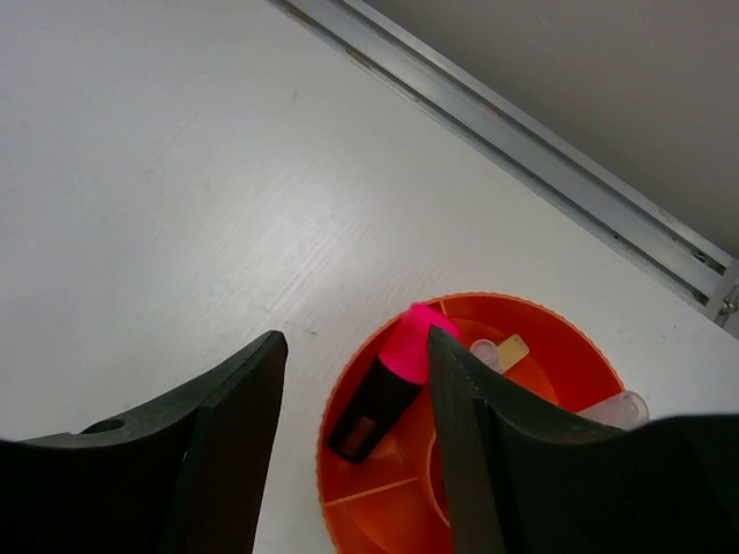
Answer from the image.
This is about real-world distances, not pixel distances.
The distance of the point at (x=627, y=181) from the point at (x=42, y=161) is about 433 millimetres.
The camera sees the point at (x=38, y=106) at a depth of 316 millimetres.
Straight-line distance, the point at (x=515, y=232) to the point at (x=133, y=98): 289 millimetres.
The estimated depth of the point at (x=515, y=232) from the camera is 324 millimetres.
